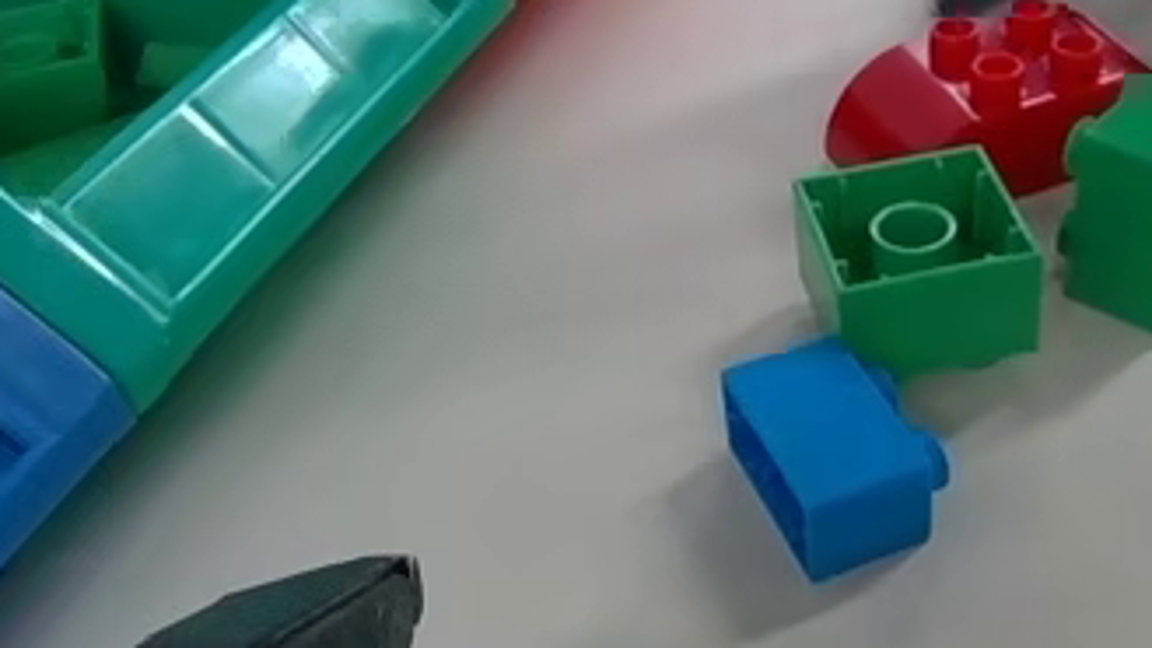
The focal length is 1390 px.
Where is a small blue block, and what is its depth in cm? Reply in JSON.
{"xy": [845, 478], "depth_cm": 19.2}
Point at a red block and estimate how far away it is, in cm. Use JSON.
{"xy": [1010, 82], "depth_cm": 24.5}
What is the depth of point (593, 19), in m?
0.316
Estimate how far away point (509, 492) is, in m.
0.218
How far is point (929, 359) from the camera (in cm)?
22.1
